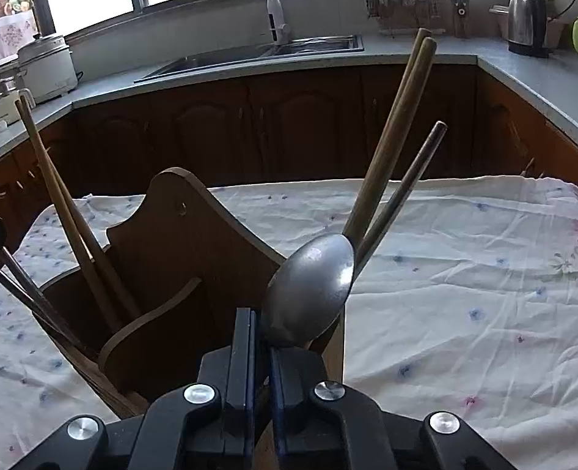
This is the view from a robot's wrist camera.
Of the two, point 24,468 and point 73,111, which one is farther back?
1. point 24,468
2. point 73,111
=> 2
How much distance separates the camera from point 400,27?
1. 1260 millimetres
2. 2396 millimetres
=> 1
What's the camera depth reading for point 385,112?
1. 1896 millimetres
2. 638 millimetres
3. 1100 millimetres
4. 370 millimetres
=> 3
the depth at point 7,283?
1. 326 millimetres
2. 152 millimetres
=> 2
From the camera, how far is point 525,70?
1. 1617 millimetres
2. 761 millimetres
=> 2
